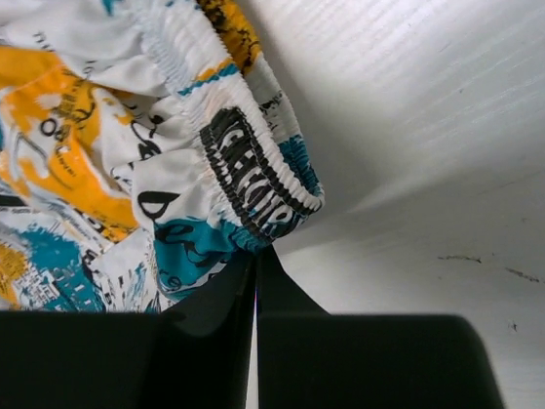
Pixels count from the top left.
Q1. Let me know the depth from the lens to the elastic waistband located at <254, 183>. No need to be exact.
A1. The camera is 13 cm from the elastic waistband located at <254, 183>.

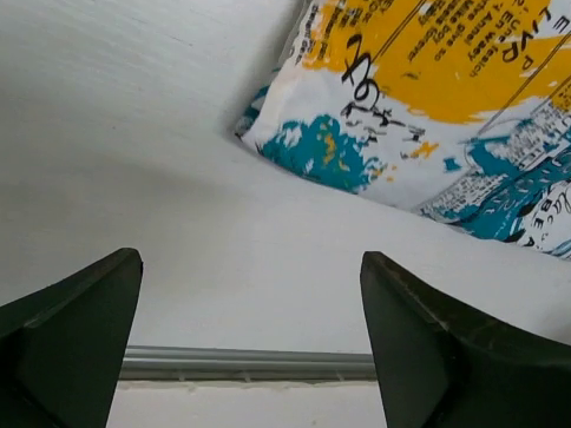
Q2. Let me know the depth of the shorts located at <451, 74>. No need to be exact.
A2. The camera is 22 cm from the shorts located at <451, 74>.

